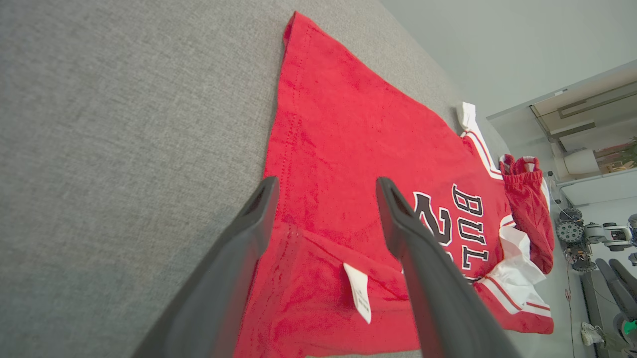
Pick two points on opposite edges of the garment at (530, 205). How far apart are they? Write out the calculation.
Physical size ~ 18.9 cm
Opposite edges: (517, 160), (550, 270)
Apparent size = sqrt((550 - 517)**2 + (270 - 160)**2) = 115 px
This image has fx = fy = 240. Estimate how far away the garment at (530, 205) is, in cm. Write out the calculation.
Depth = focal length * physical size / apparent size = 240 * 18.9 / 115 = 39.4 cm
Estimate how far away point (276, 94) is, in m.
0.162
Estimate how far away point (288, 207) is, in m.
0.147
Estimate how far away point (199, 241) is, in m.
0.124
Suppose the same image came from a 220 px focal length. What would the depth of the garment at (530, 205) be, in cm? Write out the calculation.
Depth = focal length * physical size / apparent size = 220 * 18.9 / 115 = 36.2 cm
